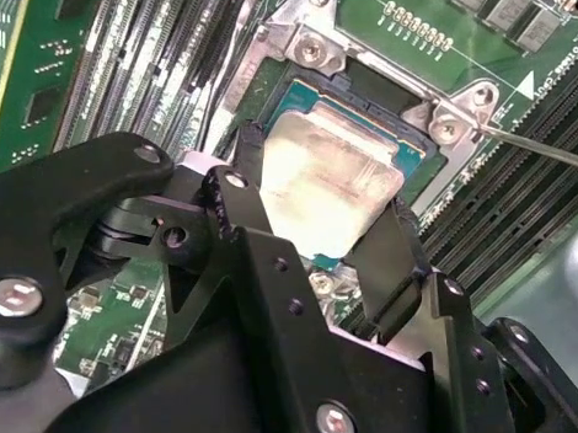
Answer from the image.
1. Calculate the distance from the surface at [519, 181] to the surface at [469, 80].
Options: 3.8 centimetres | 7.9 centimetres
3.8 centimetres
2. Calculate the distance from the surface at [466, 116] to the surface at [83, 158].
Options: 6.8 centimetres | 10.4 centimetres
10.4 centimetres
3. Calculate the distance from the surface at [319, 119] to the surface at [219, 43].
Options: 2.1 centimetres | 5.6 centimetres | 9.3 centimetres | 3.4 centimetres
3.4 centimetres
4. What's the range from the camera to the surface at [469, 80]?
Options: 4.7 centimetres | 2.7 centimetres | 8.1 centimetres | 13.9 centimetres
13.9 centimetres
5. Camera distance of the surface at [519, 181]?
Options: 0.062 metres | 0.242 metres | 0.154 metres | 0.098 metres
0.154 metres
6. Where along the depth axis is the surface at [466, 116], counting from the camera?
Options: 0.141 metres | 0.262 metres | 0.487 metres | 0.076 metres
0.141 metres
